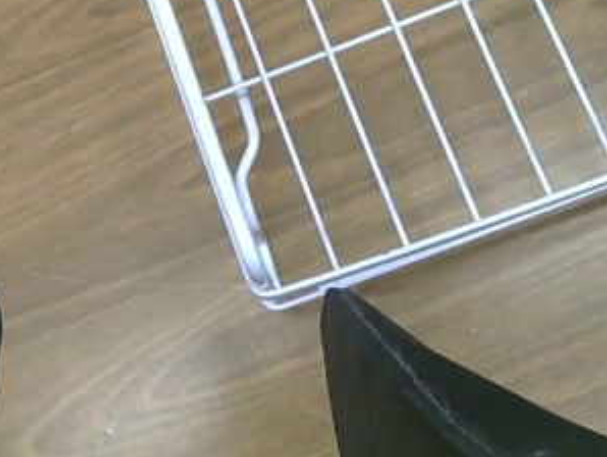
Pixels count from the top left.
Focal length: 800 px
Find the distance between the spot at pixel column 461, row 317 and the camera. Answer: Maybe 33.7 cm.
What's the distance between the spot at pixel column 72, row 235 and the spot at pixel column 80, row 113? Answer: Around 5.6 cm.
Check whether the distance from the camera to the spot at pixel column 416, row 302 exceeds 78 cm. Answer yes or no. Answer: No.
Give me the depth of the spot at pixel column 72, row 235. Answer: Estimated at 34.5 cm.
Estimate the distance from the camera to the spot at pixel column 196, row 154. Answer: Depth: 34.9 cm.
Camera distance of the spot at pixel column 80, row 113? Answer: Roughly 35.3 cm.
Kindly provide the distance between the spot at pixel column 196, row 154 and the spot at pixel column 416, row 302. Answer: My estimate is 11.3 cm.
